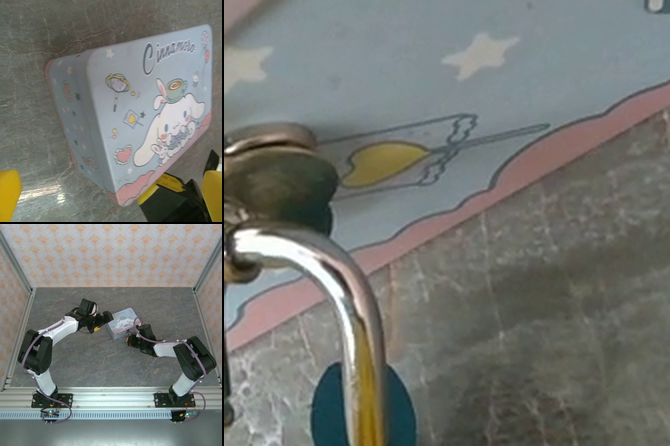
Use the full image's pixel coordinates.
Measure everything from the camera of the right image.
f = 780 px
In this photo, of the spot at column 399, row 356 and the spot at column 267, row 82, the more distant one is the spot at column 399, row 356.
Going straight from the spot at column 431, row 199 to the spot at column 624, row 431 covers 37 mm.
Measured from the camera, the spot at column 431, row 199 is 98 mm away.
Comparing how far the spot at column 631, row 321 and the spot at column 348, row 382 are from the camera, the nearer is the spot at column 348, row 382.
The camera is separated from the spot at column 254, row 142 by 68 mm.
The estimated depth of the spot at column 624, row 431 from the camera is 95 mm.
